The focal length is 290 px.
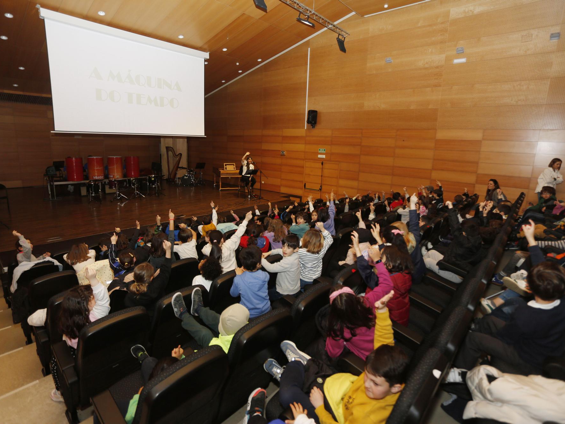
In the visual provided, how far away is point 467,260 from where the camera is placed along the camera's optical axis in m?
3.46

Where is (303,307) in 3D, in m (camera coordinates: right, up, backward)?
(0.14, -0.64, -1.97)

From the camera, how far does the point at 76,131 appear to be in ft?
19.4

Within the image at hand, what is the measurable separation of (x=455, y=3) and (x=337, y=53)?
3.42 m

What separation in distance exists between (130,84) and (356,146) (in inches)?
273

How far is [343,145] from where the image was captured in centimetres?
1027

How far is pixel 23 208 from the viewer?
7.87 metres

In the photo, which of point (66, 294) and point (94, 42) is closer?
point (66, 294)

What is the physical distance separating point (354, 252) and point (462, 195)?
18.8 ft

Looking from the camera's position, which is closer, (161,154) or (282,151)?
(282,151)

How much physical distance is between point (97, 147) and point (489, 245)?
48.7 ft

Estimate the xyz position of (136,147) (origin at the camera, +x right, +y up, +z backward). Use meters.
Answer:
(-7.35, 3.22, -14.34)

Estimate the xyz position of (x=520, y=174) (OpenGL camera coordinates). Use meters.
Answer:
(5.86, 0.92, -7.46)

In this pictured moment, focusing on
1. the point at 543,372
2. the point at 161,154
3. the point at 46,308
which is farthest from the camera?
the point at 161,154

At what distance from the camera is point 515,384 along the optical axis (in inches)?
53.9

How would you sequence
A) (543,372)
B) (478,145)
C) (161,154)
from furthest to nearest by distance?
(161,154) > (478,145) > (543,372)

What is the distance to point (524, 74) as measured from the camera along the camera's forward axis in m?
7.15

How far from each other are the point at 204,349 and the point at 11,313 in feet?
11.7

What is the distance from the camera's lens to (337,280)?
2.39 metres

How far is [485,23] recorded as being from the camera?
746 centimetres

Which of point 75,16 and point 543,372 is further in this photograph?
point 75,16

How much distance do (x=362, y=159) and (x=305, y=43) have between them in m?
4.79

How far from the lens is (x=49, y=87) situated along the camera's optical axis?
1050 cm
